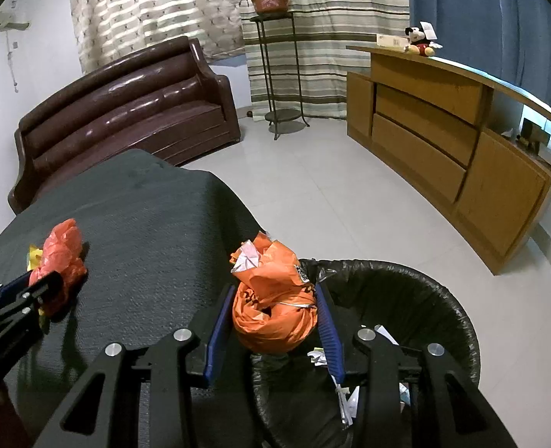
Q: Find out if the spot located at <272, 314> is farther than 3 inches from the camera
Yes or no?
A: Yes.
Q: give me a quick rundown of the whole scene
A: The gripper is holding a crumpled orange item near an open bin with a black lining, next to a dark tabletop with another reddish crumpled item on it. Behind that there's a dark brown sofa, a thin-legged metal stand and patterned curtains. A wooden cabinet with a small figurine on top stands on the right, on a light grey floor.
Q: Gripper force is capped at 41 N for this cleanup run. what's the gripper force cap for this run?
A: 41 N
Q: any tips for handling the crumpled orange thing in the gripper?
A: Keep a gentle but steady grip on it, since it looks soft and crinkly and could slip or tear.
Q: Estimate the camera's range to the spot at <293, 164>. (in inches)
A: 53.5 inches.
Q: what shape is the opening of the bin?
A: round
